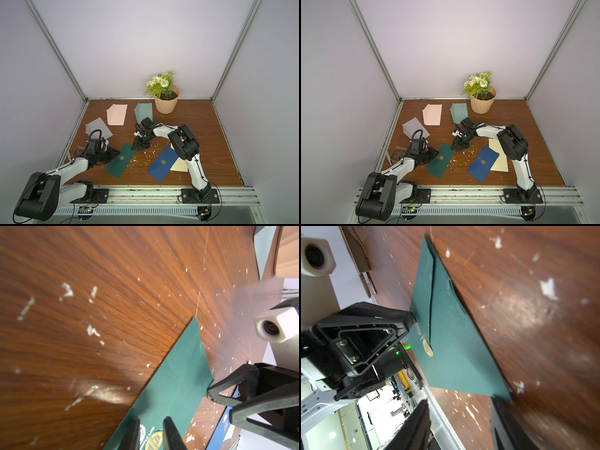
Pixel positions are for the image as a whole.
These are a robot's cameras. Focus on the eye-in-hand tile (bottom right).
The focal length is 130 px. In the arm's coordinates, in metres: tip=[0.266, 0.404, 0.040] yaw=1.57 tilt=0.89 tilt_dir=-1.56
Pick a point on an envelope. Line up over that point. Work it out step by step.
Envelope: pixel (450, 334)
Going straight down, the gripper lands at: (478, 387)
Error right in the picture ≈ -0.035 m
Error up in the picture ≈ 0.031 m
Picture right, in the arm's axes = (cos(yaw), sin(yaw)) = (cos(1.57), sin(1.57)) = (0.001, 1.000)
Picture up, in the arm's axes = (-sin(yaw), cos(yaw)) = (-1.000, 0.001)
Move = error right × picture right + error up × picture up = -0.035 × (0.001, 1.000) + 0.031 × (-1.000, 0.001) = (-0.031, -0.035) m
Target = tip + move = (0.266, 0.404) + (-0.031, -0.035) = (0.235, 0.369) m
Length of the move = √((-0.031)² + (-0.035)²) = 0.047 m
Already lined up (within 0.02 m)? 0.047 ≥ 0.02, so no
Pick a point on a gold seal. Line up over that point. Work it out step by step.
Gold seal: pixel (428, 348)
Going straight down, the gripper lands at: (478, 387)
Error right in the picture ≈ -0.084 m
Error up in the picture ≈ -0.009 m (measured parallel to the ground, though from here the point appears above the landing spot)
Picture right, in the arm's axes = (cos(yaw), sin(yaw)) = (cos(1.57), sin(1.57)) = (0.001, 1.000)
Picture up, in the arm's axes = (-sin(yaw), cos(yaw)) = (-1.000, 0.001)
Move = error right × picture right + error up × picture up = -0.084 × (0.001, 1.000) + (-0.009) × (-1.000, 0.001) = (0.009, -0.084) m
Target = tip + move = (0.266, 0.404) + (0.009, -0.084) = (0.275, 0.320) m
Length of the move = √(0.009² + (-0.084)²) = 0.084 m
Already lined up (within 0.02 m)? 0.084 ≥ 0.02, so no
